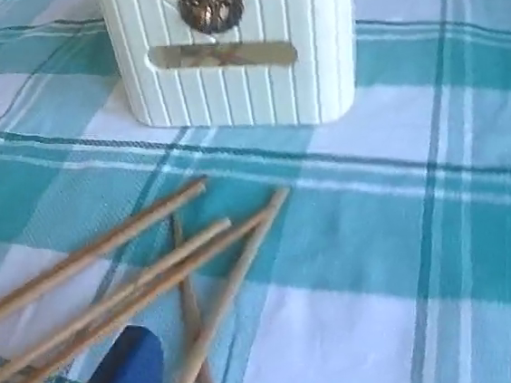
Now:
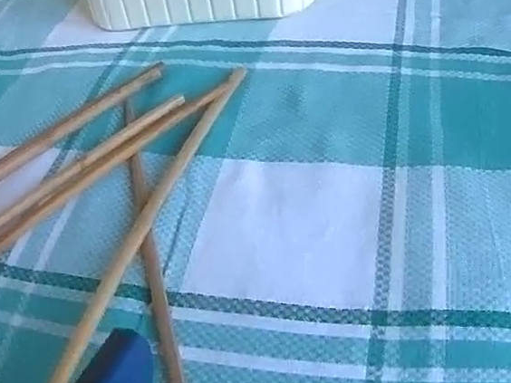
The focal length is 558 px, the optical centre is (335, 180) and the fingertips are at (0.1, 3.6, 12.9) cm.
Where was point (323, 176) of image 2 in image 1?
[361, 307]
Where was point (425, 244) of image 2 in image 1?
[452, 378]
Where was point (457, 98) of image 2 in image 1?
[486, 225]
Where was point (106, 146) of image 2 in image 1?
[157, 267]
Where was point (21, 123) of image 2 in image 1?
[68, 226]
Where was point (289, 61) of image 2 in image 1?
[328, 179]
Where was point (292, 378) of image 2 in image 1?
out of view
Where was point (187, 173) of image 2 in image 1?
[236, 301]
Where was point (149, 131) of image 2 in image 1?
[198, 255]
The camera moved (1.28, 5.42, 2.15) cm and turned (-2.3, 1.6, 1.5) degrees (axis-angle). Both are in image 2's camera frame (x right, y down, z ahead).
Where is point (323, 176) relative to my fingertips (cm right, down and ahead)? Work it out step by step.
In image 1: (361, 307)
Lens distortion: small
With the camera's turn undone = (361, 307) rotated by (2.3, -1.6, -1.5) degrees = (348, 283)
Disparity in y = 283 - 176 = 107 px
Pixels from centre = 283 - 180 = 103 px
Depth = (focal length * move down - pixels from centre * move ahead) / disparity = (558 * 5.42 - 103 * 2.15) / 107 = (3024.36 - 221.45) / 107 = 2802.91 / 107 = 26.2 cm
Right of the camera = (x - centre x) * depth / focal length = (323 - 335) * 26.2 / 558 = -0.6 cm
Down from the camera = (y - centre y) * depth / focal length = (176 - 180) * 26.2 / 558 = -0.2 cm
Offset = (right, down, depth) - fingertips = (-0.6, -0.2, 26.2) - (0.1, 3.6, 12.9) = (-0.7, -3.8, 13.3) cm
If I closed now, would that point be between the fingertips? no
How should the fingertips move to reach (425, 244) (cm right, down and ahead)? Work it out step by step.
In image 1: (452, 378)
Lens distortion: too large to triangulate
Estimated depth: about 22.4 cm
Right of the camera = (x - centre x) * depth / focal length = (425 - 335) * 22.4 / 558 = 3.6 cm
Down from the camera = (y - centre y) * depth / focal length = (244 - 180) * 22.4 / 558 = 2.6 cm
Offset = (right, down, depth) - fingertips = (3.6, 2.6, 22.4) - (0.1, 3.6, 12.9) = (3.5, -1.0, 9.5) cm
If I closed now, would that point be between the fingertips? no
